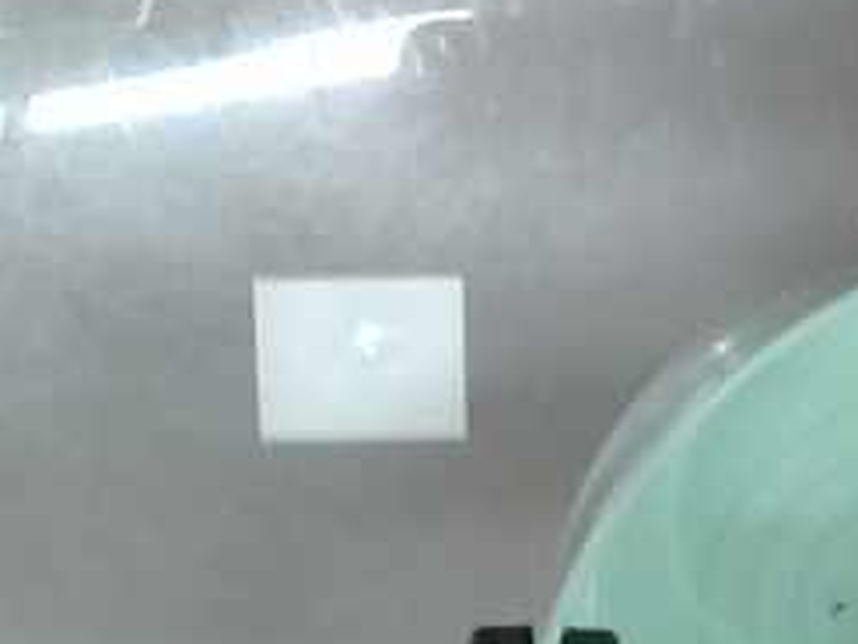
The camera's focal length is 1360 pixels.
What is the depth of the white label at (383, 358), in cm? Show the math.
Real span ≈ 4.5 cm
Opposite edges: (257, 358), (464, 358)
Span in the image = 464 − 257 = 207 px
Distance from the camera = focal length × real span / span in the image = 1360 × 4.5 / 207 = 29.6 cm
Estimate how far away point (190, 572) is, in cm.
30.1
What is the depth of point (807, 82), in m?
0.292
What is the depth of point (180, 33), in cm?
28.5
